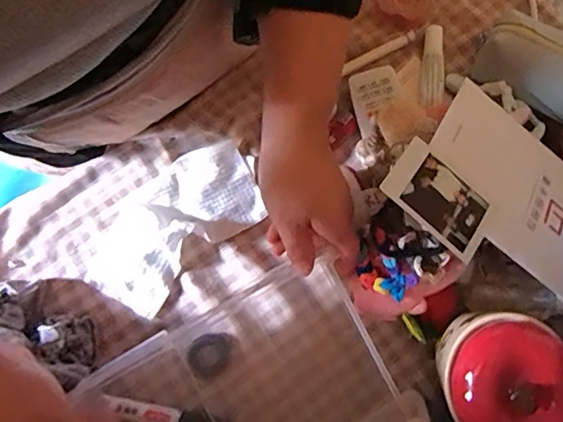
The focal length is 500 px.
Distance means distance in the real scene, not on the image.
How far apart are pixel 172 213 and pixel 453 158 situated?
0.253 meters

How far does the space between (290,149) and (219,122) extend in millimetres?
160

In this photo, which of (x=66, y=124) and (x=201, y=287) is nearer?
(x=66, y=124)

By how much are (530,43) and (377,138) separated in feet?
0.520

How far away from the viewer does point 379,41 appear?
470mm

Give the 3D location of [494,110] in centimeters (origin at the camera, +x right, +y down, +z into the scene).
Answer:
(17.9, -8.4, 39.0)

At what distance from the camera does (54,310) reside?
500 millimetres

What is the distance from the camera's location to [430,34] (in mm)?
461

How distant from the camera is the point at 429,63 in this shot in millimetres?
461

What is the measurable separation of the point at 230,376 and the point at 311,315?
3.29 inches

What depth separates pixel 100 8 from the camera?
0.751 feet

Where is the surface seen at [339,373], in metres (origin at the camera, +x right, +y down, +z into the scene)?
(0.053, 0.132, 0.448)

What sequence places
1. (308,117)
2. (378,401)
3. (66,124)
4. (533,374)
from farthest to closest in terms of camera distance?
(378,401), (66,124), (308,117), (533,374)

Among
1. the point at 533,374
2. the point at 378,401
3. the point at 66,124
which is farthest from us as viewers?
the point at 378,401

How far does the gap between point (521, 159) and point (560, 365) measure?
0.166 m

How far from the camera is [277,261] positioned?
1.560 feet

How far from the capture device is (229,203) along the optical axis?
18.76 inches

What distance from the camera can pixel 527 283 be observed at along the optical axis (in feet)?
1.369

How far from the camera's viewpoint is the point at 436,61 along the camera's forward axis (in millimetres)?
458

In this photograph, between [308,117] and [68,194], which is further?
[68,194]

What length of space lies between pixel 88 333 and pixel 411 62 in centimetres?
38.0

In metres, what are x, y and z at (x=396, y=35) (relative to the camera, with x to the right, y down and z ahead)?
(0.114, -0.174, 0.465)

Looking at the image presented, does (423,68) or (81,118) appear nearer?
(81,118)
